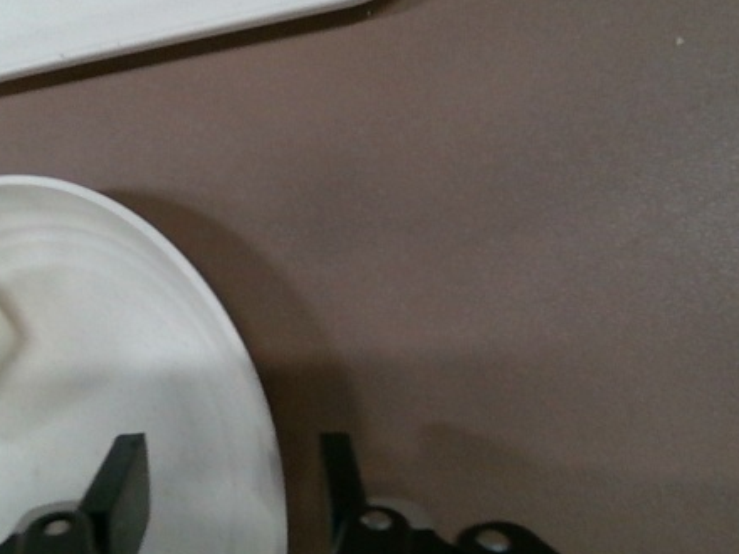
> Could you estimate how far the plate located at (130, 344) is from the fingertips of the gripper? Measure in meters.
0.057 m in a straight line.
